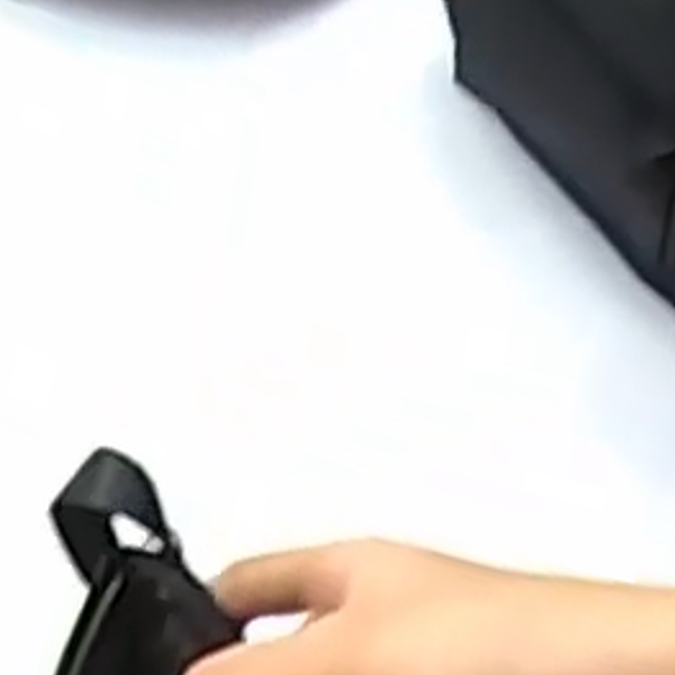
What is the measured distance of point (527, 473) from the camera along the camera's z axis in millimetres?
626

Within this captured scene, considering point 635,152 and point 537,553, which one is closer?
point 635,152

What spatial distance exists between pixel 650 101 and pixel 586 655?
0.24 meters

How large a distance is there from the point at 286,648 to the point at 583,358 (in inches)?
11.77

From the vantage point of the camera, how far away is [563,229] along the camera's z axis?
63.0 cm

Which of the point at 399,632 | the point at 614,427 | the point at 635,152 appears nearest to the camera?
the point at 399,632

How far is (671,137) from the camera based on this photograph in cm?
52.3

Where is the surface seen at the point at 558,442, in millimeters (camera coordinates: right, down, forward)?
(85, 41, 621)

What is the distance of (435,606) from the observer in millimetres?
349

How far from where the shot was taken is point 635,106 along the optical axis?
528 mm

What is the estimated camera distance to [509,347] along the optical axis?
0.63m

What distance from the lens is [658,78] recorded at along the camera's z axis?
0.52m

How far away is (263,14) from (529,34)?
5.52 inches

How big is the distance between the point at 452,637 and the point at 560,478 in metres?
0.29

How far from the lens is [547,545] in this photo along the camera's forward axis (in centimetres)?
61.6

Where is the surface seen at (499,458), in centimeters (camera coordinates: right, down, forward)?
(6.3, 4.7, 63.1)

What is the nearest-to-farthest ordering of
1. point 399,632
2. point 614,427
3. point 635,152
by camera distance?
point 399,632, point 635,152, point 614,427

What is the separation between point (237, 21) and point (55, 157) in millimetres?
97

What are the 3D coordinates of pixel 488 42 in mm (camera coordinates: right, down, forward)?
(56, -109, 598)

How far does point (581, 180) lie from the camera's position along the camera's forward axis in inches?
22.69

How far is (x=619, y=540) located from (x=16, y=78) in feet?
1.04
